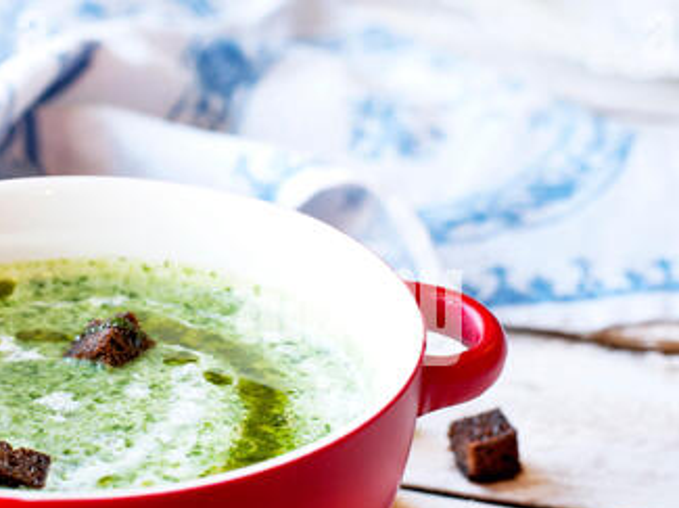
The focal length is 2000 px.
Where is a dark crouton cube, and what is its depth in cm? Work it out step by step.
Location: (111, 341)
Endpoints: (65, 354), (149, 337)
Span in the image = sqrt((149 - 65)**2 + (354 - 337)**2) = 86 px
Physical span ~ 1.9 cm
Depth = focal length * physical span / span in the image = 2000 * 1.9 / 86 = 44.2 cm
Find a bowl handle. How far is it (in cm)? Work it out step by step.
Location: (458, 364)
Endpoints: (454, 291), (460, 402)
Span in the image = sqrt((460 - 454)**2 + (402 - 291)**2) = 111 px
Physical span ~ 2.3 cm
Depth = focal length * physical span / span in the image = 2000 * 2.3 / 111 = 41.4 cm
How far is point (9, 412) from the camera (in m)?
0.42
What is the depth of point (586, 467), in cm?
50.3
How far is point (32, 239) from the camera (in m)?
0.48
